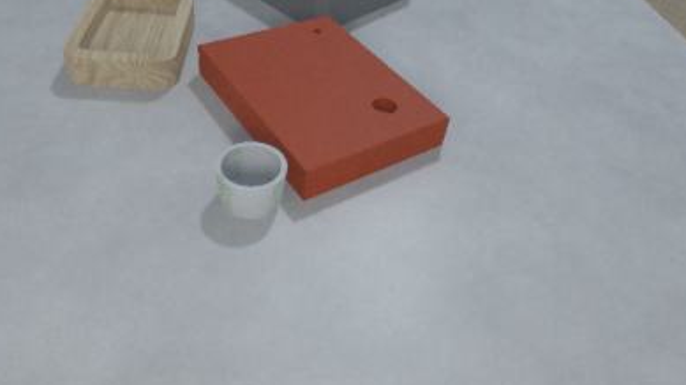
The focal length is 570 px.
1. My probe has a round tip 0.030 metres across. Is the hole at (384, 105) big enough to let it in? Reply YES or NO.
NO.
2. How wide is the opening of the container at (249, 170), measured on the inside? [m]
0.028
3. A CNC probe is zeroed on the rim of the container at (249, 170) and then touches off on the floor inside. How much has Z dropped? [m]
0.018
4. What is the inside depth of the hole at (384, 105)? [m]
0.006
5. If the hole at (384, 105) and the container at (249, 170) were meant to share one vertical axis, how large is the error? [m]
0.087
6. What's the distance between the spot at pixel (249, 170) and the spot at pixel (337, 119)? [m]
0.053
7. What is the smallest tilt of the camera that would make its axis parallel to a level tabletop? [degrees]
45
